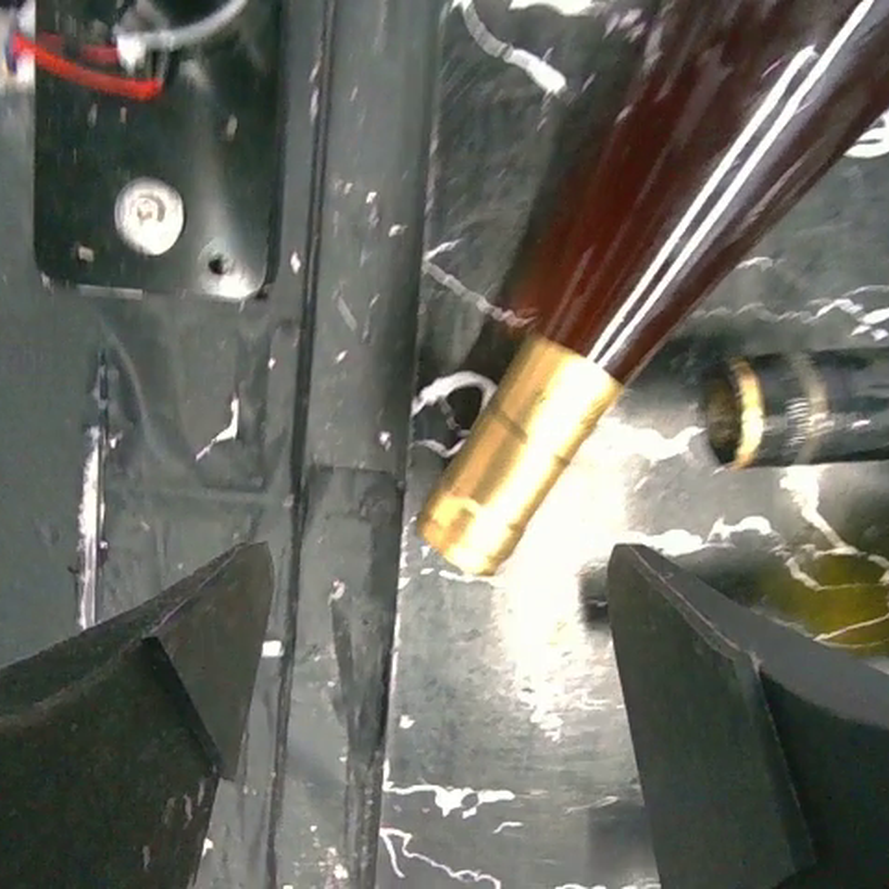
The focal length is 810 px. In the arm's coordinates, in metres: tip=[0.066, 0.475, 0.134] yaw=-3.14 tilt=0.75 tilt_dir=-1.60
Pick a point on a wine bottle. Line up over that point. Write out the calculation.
Wine bottle: at (771, 75)
Spot straight below the gripper: (429, 492)
Error right in the picture ≈ 0.078 m
Error up in the picture ≈ 0.101 m
Picture right, in the arm's axes = (cos(yaw), sin(yaw)) = (cos(-3.14), sin(-3.14)) = (-1.000, -0.002)
Picture up, in the arm's axes = (-sin(yaw), cos(yaw)) = (0.002, -1.000)
Move = error right × picture right + error up × picture up = 0.078 × (-1.000, -0.002) + 0.101 × (0.002, -1.000) = (-0.078, -0.101) m
Target = tip + move = (0.066, 0.475) + (-0.078, -0.101) = (-0.012, 0.374) m
Distance to move = √((-0.078)² + (-0.101)²) = 0.128 m
Lined up already (within 0.02 m)? 0.128 ≥ 0.02, so no
